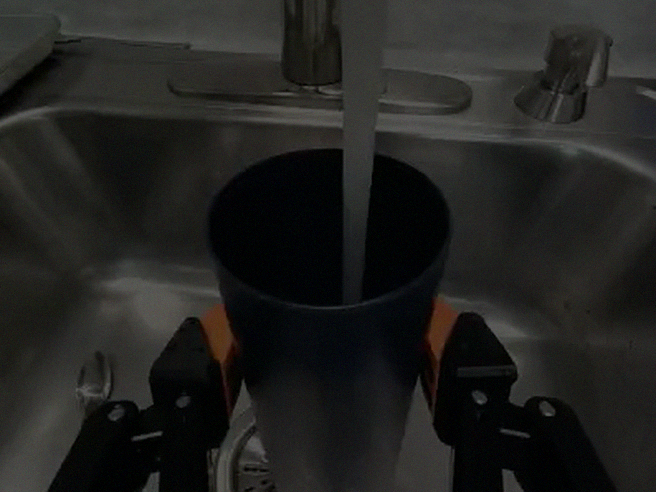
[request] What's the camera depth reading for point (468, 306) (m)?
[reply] 0.40 m
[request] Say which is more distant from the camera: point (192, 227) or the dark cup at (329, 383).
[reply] Point (192, 227)
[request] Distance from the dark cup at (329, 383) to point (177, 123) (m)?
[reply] 0.28 m
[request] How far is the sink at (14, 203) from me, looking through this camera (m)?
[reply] 0.33 m
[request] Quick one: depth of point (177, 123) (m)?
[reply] 0.32 m
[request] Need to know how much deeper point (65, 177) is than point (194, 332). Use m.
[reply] 0.21 m
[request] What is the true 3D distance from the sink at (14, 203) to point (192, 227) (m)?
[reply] 0.15 m
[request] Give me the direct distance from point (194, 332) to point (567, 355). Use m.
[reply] 0.35 m
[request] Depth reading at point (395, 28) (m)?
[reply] 0.35 m
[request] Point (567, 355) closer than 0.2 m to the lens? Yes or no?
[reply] No
